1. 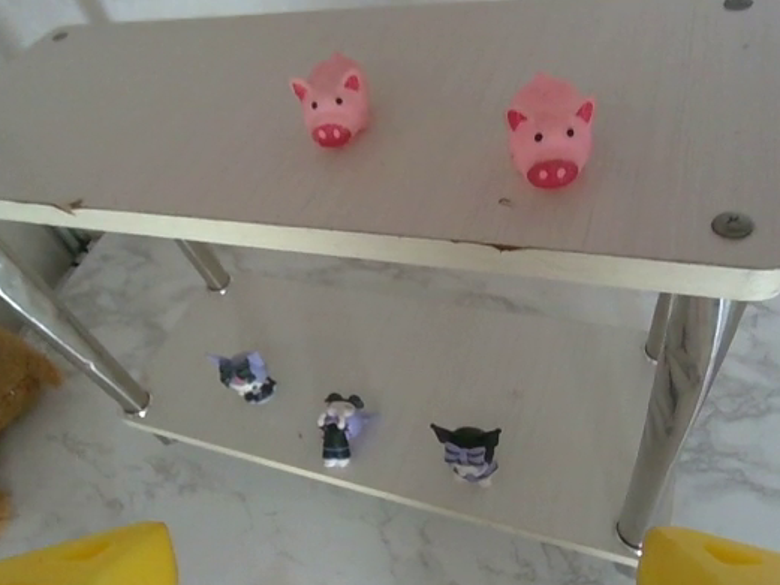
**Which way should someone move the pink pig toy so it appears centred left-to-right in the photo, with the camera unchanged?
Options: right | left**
left

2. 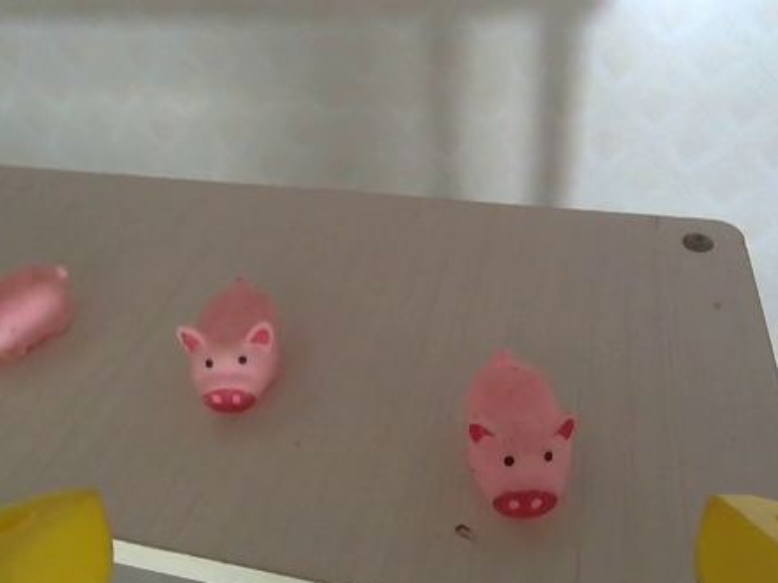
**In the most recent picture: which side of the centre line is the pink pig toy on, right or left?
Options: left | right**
right

